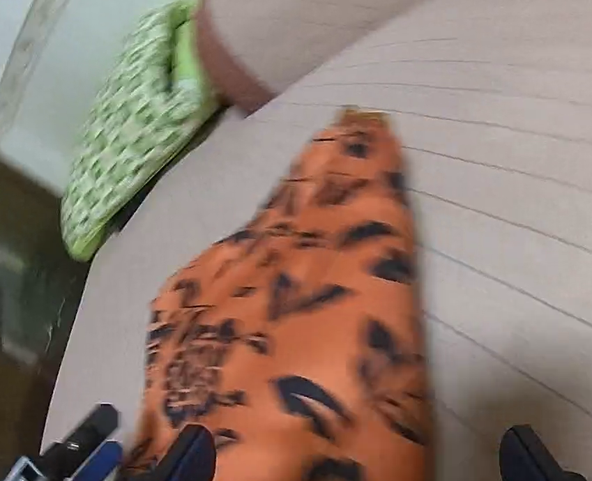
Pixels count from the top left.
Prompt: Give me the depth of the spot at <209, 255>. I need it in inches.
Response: 13.6

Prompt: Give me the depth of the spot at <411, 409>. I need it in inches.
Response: 6.0

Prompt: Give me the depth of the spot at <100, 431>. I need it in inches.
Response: 8.6

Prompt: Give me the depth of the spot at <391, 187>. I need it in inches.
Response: 9.2

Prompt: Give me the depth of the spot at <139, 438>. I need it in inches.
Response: 10.4

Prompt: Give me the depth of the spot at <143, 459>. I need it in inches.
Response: 9.5

